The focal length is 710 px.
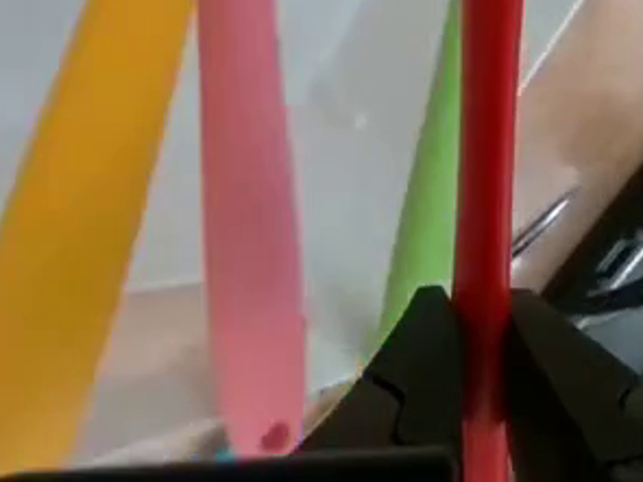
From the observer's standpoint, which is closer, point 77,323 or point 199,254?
point 77,323

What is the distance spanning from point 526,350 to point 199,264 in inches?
6.65

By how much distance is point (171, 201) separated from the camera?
20.9 cm

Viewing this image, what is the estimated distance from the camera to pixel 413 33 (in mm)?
180

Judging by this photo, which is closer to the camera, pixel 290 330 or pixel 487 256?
pixel 487 256

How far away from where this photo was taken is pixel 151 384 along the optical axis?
276mm

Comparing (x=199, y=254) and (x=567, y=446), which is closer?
(x=567, y=446)

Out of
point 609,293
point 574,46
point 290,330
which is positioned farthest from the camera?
point 609,293

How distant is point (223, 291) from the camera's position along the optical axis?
0.376 ft

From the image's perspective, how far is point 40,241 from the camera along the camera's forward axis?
0.086m

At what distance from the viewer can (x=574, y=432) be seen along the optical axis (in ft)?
0.210

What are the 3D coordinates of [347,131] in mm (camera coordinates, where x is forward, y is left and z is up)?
(195, -8, 30)

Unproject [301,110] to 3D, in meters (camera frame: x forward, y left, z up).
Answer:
(0.204, 0.005, 0.038)

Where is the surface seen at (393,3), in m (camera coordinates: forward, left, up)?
(0.182, -0.019, 0.063)

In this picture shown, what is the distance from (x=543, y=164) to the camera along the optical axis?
1.142 ft

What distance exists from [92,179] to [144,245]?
0.428ft

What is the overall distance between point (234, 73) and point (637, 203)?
41.7cm

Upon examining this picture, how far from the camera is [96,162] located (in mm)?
87

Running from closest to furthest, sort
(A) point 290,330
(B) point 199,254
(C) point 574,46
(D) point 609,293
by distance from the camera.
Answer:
(A) point 290,330, (B) point 199,254, (C) point 574,46, (D) point 609,293

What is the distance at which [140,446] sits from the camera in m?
0.305

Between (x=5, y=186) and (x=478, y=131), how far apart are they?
127 mm

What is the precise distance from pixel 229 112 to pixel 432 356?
45mm

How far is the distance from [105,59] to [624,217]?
0.437 metres
